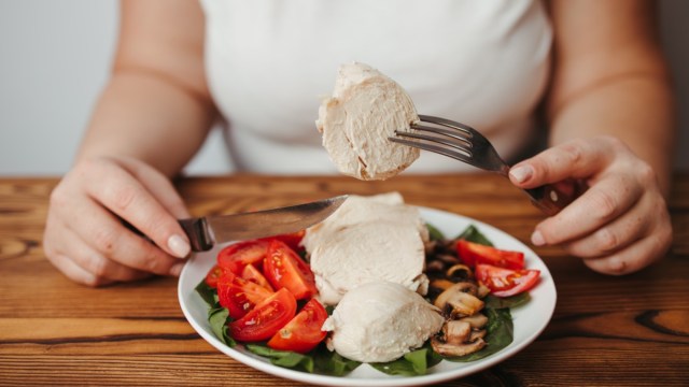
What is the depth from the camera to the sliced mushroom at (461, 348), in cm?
49.7
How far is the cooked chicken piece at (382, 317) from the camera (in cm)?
50.0
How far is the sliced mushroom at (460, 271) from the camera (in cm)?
58.5
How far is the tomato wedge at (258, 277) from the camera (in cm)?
56.3
